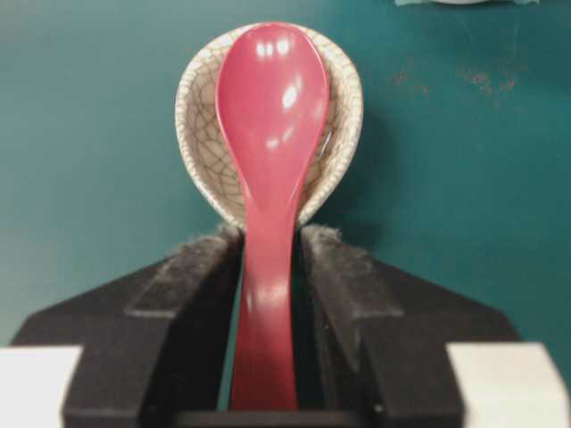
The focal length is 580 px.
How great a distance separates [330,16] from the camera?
0.876 ft

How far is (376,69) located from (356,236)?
0.085 metres

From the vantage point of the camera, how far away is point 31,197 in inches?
8.41

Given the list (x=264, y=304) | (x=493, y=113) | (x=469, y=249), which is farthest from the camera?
(x=493, y=113)

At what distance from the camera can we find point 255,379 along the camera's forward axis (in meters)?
0.161

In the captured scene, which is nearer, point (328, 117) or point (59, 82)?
point (328, 117)

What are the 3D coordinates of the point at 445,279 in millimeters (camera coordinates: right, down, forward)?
(55, 19, 195)

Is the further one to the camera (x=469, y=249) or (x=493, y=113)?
(x=493, y=113)

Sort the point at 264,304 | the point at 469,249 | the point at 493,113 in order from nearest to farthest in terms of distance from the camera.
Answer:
the point at 264,304 → the point at 469,249 → the point at 493,113

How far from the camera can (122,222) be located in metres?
0.208

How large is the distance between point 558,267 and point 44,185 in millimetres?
187

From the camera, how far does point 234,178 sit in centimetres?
20.5

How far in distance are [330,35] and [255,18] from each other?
36 millimetres

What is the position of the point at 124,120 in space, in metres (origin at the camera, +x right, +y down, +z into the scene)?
(-0.063, -0.041, 0.233)

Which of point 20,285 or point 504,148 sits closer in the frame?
point 20,285

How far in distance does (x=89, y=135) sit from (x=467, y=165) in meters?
0.148

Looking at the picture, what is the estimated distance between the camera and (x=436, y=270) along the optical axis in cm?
19.7

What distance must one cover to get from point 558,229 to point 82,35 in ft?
0.703

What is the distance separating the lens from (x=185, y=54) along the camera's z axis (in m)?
0.254

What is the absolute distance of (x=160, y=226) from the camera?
20.7 cm

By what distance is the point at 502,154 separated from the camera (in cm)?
22.4

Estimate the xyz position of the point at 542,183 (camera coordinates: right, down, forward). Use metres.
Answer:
(0.098, -0.015, 0.217)

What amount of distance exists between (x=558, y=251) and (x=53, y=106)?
202 mm
